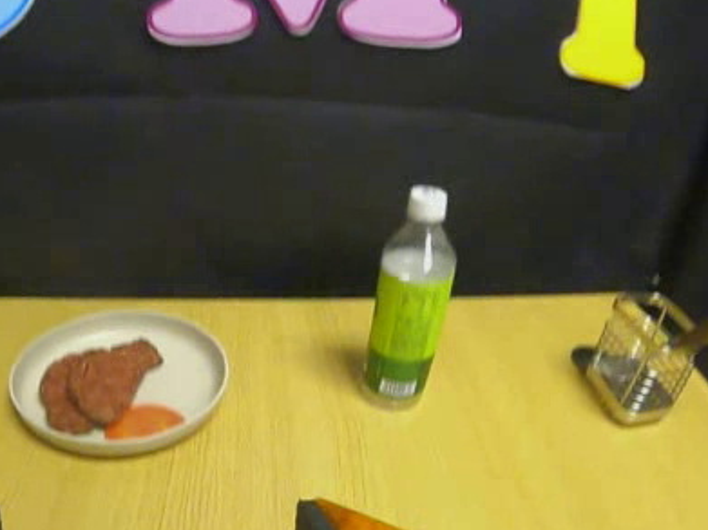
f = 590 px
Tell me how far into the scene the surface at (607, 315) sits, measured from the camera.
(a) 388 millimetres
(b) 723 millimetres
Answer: b
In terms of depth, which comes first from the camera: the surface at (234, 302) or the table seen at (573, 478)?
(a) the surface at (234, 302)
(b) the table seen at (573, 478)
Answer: b
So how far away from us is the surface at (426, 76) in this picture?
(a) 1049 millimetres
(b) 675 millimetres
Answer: b
